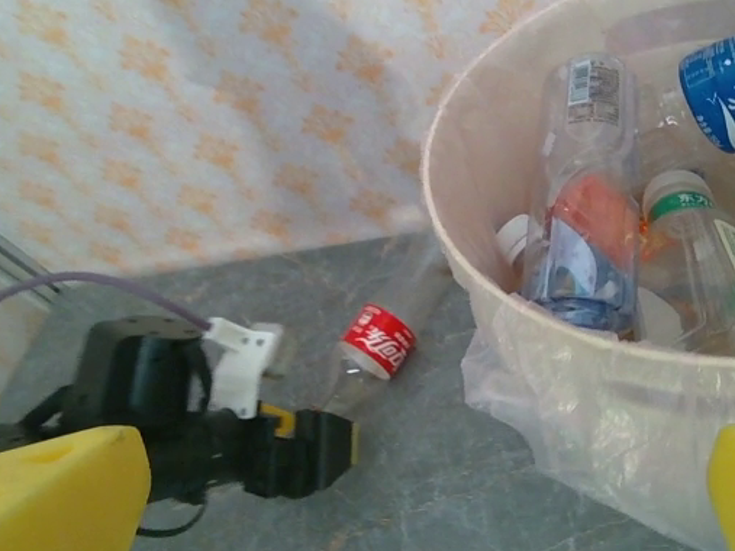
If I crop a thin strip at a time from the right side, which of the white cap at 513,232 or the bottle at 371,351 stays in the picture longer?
the bottle
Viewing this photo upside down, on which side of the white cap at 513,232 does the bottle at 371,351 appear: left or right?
right
